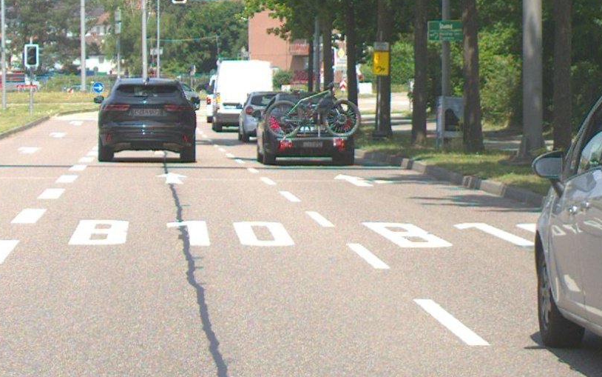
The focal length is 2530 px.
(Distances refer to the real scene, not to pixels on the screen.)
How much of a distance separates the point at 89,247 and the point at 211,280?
3.67m

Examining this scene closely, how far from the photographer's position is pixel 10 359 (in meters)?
13.7

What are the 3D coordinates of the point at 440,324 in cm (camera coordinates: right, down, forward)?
(87, 84, 1600)

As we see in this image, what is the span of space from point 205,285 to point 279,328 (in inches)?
118

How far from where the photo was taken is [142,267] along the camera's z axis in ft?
67.1

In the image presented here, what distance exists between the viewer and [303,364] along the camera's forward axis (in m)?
13.7

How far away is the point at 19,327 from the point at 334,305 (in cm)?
259

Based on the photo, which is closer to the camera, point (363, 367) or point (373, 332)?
point (363, 367)

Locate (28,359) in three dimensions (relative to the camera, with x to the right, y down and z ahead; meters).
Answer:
(-1.47, 0.92, 13.70)

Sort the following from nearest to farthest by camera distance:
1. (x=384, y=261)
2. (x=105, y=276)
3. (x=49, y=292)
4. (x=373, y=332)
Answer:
(x=373, y=332), (x=49, y=292), (x=105, y=276), (x=384, y=261)

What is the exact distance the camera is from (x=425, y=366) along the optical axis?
1357cm

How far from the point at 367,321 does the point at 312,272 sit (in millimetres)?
3875

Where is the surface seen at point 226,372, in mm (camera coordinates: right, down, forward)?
(-388, 950, 13273)

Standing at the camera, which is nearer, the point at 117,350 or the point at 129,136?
the point at 117,350

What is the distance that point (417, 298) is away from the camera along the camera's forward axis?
1788 centimetres

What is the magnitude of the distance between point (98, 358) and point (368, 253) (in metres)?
8.75

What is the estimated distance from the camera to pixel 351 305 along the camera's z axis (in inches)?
675

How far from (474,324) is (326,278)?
368 cm

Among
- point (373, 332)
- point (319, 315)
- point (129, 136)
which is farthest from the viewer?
point (129, 136)

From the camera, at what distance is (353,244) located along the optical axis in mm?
23609

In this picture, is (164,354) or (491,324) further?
(491,324)

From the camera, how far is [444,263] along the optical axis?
2120 centimetres

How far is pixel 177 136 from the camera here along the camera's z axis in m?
48.5
